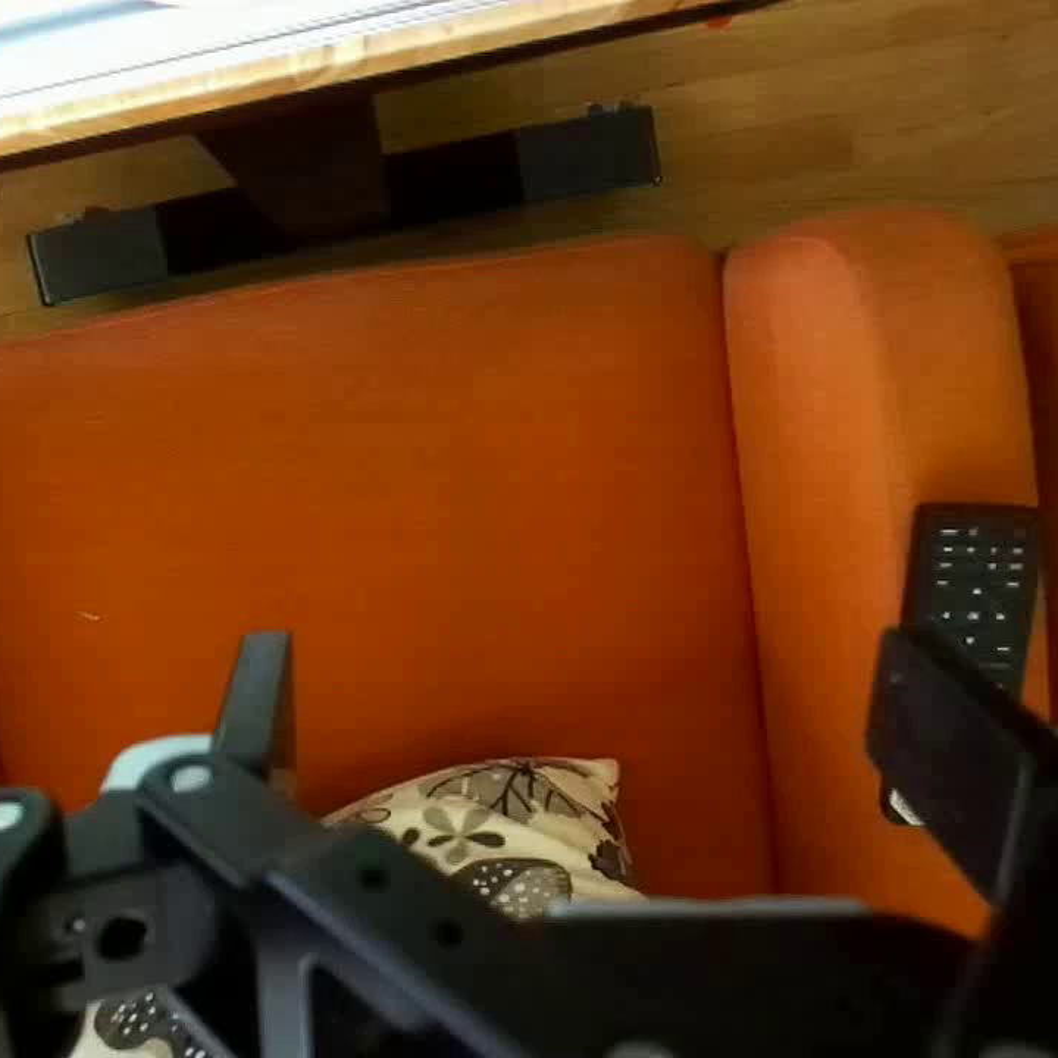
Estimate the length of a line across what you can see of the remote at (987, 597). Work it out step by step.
Real span ≈ 5.9 cm
Edge pixels: (906, 586), (1034, 604)
Span in the image = √((1034 - 906)² + (604 - 586)²) = 129 px
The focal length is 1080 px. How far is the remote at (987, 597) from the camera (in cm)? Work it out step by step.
Distance from the camera = focal length · real span / span in the image = 1080 · 5.9 / 129 = 49.4 cm
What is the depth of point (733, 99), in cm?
110.7
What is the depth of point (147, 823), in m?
0.11
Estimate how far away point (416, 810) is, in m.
0.69
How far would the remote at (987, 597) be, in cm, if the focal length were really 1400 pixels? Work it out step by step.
Distance from the camera = focal length · real span / span in the image = 1400 · 5.9 / 129 = 64.0 cm
